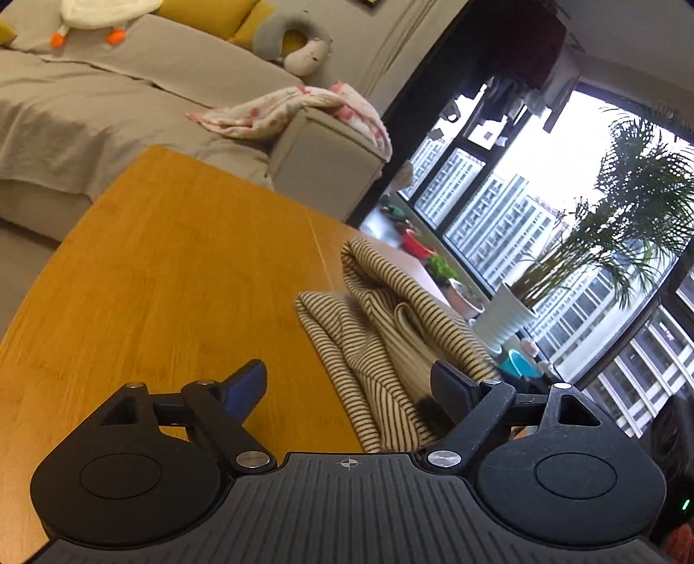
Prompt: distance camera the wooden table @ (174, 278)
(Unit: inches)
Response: 9.1 in

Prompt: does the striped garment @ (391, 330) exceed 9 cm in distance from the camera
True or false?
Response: True

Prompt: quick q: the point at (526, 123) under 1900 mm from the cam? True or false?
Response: False

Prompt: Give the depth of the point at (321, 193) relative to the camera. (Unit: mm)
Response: 811 mm

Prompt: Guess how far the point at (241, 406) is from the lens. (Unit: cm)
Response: 10.8 cm

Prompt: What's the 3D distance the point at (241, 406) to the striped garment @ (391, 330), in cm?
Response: 13.0 cm

